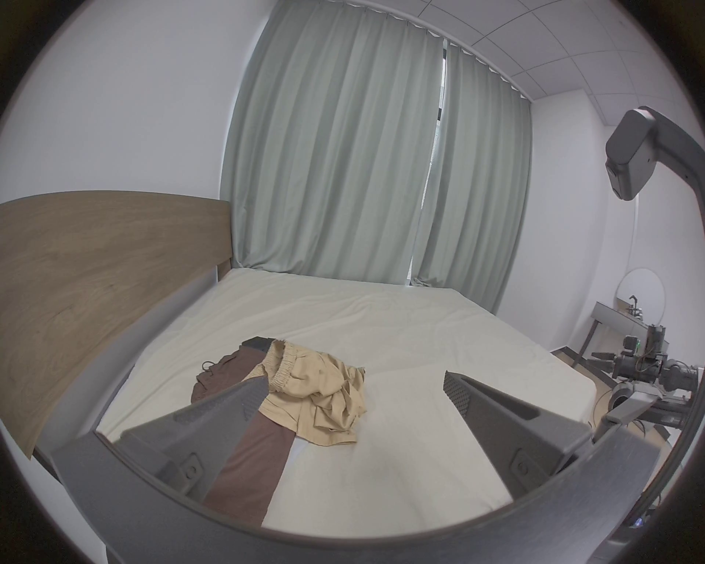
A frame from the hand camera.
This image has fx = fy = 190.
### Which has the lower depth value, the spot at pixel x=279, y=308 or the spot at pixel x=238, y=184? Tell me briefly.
Pretty sure it's the spot at pixel x=279, y=308.

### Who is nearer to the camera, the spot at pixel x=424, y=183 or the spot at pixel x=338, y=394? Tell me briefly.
Looks like the spot at pixel x=338, y=394.

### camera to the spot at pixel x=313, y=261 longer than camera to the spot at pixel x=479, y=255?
No

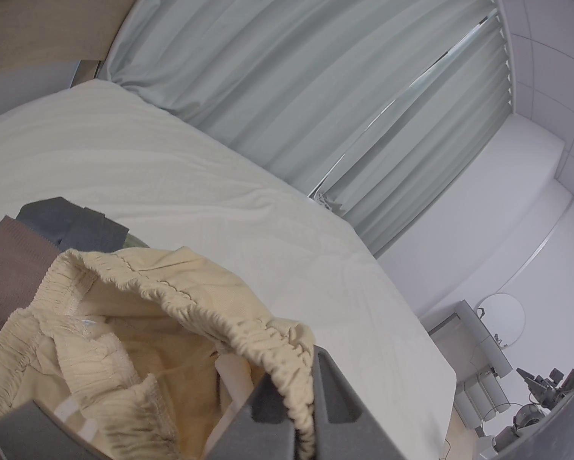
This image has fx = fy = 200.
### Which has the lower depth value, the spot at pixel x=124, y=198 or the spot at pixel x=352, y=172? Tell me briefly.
Pretty sure it's the spot at pixel x=124, y=198.

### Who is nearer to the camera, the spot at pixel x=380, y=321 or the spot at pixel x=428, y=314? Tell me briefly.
Looks like the spot at pixel x=380, y=321.

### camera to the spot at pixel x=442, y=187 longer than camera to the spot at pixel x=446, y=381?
Yes

